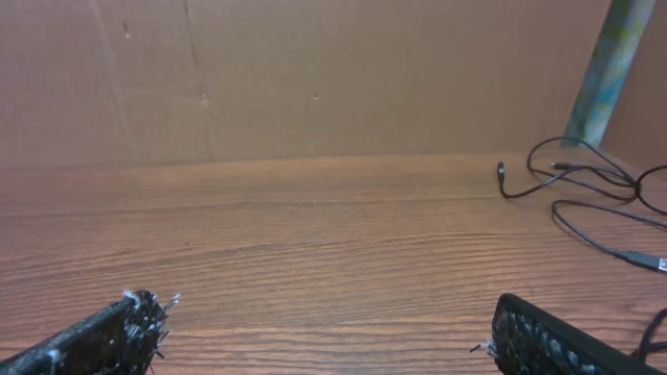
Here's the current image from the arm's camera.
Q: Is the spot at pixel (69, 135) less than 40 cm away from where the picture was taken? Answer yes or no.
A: no
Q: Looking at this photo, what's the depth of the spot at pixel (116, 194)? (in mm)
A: I'd say 529 mm.
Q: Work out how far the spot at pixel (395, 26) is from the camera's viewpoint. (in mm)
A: Somewhere near 542 mm.
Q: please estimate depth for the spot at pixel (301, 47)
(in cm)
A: 54.9 cm from the camera.
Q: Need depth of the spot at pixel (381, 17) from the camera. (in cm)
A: Looks like 53.5 cm.
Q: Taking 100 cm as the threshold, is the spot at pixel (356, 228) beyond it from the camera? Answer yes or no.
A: no
